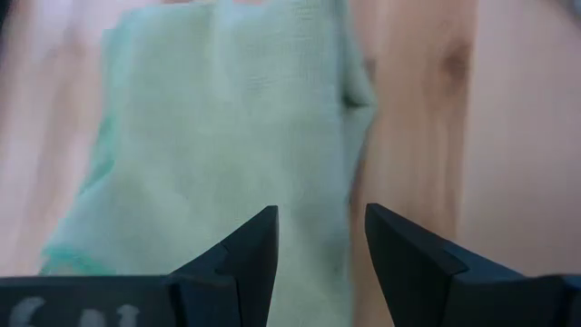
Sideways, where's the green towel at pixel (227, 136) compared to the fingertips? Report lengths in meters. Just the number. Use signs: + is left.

+0.046

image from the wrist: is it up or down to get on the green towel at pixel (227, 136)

up

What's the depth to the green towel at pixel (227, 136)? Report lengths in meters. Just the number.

0.161

